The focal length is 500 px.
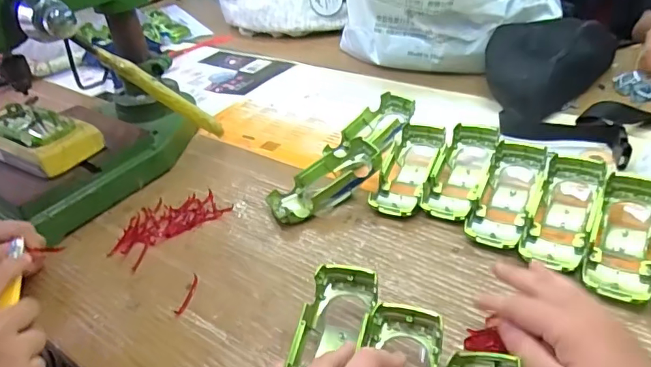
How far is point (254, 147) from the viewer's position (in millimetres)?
676

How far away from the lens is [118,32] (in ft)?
2.082

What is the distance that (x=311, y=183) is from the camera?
1.873ft

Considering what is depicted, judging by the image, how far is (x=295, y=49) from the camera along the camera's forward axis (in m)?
0.998

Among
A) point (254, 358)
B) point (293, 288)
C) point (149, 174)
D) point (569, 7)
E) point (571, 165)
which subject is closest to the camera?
point (254, 358)

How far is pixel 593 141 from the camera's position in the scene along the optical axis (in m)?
0.613

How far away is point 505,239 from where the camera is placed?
0.465 metres

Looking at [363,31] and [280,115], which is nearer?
[280,115]

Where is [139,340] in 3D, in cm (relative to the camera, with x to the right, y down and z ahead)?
(-15.7, 13.3, 42.5)

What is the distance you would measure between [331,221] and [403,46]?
0.378 meters

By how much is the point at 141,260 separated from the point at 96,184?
0.420 feet

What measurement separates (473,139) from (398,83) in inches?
10.18

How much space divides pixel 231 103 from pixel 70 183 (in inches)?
11.68

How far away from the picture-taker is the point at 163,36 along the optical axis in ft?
3.460

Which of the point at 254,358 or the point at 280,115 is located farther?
the point at 280,115

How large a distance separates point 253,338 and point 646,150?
48.8 cm

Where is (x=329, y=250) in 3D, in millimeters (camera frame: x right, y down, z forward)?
(4, 66, 493)

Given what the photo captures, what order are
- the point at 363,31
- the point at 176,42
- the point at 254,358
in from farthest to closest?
the point at 176,42 → the point at 363,31 → the point at 254,358

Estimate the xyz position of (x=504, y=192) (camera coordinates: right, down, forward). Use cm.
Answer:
(18.7, 0.9, 52.4)

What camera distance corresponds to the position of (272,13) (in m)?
0.990

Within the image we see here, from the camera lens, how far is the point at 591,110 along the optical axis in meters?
0.620

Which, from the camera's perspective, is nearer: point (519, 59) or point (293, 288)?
point (293, 288)

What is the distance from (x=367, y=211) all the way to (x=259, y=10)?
626 mm
